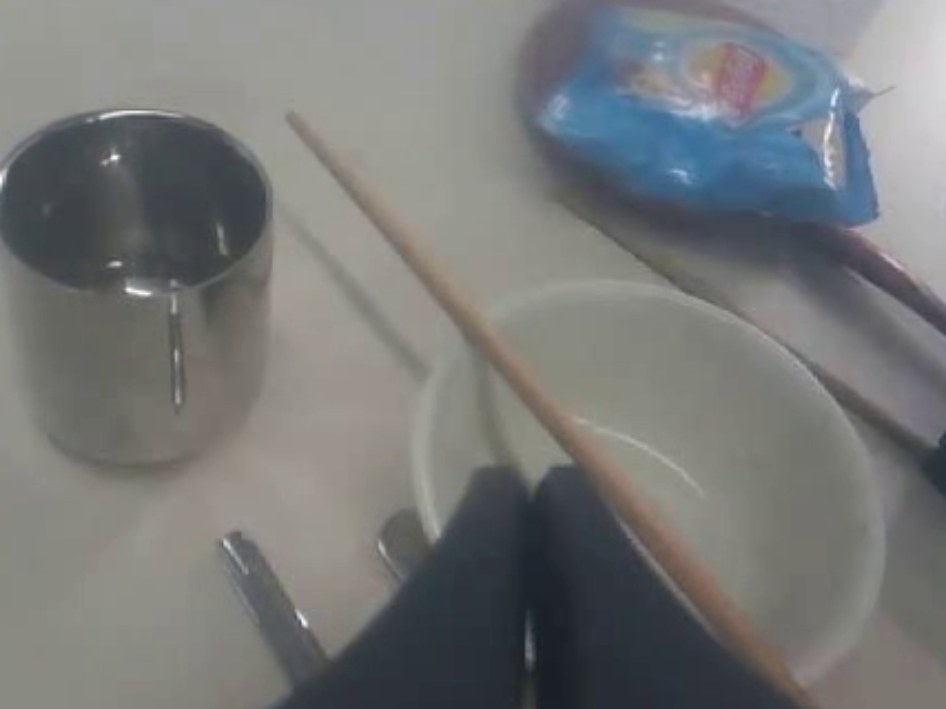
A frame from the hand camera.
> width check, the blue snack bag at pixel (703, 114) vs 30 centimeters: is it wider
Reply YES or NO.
NO
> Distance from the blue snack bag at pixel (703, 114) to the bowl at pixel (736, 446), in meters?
0.135 meters
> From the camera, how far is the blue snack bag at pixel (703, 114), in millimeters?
426 millimeters
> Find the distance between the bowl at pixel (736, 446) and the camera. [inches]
14.4 inches
